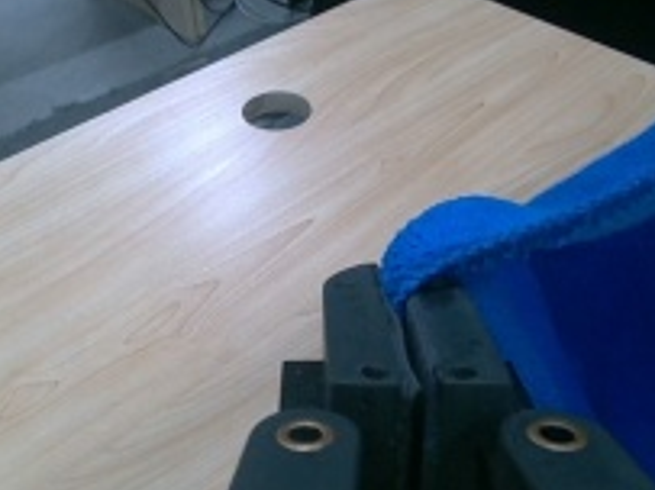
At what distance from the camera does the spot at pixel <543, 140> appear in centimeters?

The depth is 48.3 cm.

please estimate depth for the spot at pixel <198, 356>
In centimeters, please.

Somewhere near 35.0 cm.

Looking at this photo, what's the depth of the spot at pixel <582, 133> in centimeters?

That's 48.9 cm.

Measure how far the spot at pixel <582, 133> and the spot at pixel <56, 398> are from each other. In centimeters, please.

Close to 37.5 cm.

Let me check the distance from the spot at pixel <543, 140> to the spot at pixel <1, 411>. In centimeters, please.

roughly 37.2 cm

